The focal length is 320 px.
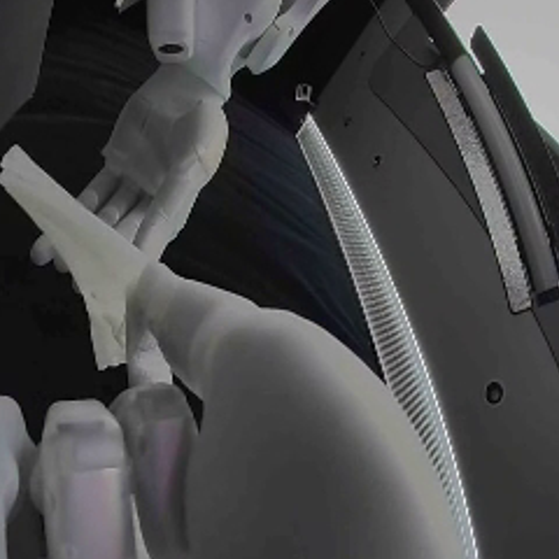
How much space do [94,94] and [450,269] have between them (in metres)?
1.878

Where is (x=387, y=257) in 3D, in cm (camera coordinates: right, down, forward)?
(64.2, -12.1, 185.4)

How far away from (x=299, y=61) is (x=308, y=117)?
1.421 feet

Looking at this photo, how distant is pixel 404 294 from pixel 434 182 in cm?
55.8

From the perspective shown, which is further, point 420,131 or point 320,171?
point 320,171

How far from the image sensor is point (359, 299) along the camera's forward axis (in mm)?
1886

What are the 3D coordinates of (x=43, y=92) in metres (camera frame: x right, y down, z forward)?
(-0.988, -0.746, 1.086)

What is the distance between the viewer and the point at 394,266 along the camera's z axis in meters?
1.791

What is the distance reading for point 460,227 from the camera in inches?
60.53

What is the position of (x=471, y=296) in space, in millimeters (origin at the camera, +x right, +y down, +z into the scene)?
(920, 24, 1390)

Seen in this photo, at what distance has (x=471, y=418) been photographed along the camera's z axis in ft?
3.976

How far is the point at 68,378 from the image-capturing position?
0.574 meters

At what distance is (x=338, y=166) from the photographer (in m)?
2.464

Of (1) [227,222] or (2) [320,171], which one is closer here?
(1) [227,222]

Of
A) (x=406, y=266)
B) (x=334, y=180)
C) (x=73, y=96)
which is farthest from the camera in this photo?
(x=334, y=180)

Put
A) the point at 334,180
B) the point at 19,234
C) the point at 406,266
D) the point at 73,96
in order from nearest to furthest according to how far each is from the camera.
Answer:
the point at 19,234
the point at 73,96
the point at 406,266
the point at 334,180

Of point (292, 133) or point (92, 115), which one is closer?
point (92, 115)

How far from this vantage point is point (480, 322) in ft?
4.321

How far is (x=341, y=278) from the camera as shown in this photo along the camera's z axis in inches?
74.71

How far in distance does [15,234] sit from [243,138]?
1.664 meters

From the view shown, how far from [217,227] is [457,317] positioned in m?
1.160

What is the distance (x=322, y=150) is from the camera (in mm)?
2649

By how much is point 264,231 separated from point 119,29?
189.9 centimetres
